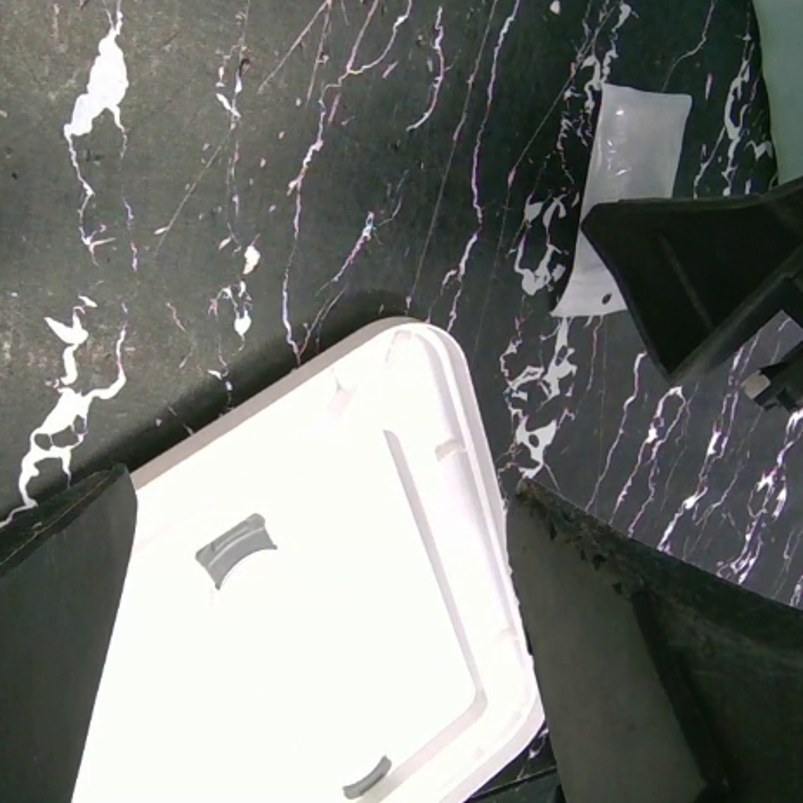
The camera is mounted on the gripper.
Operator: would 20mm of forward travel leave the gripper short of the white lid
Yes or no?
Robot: Yes
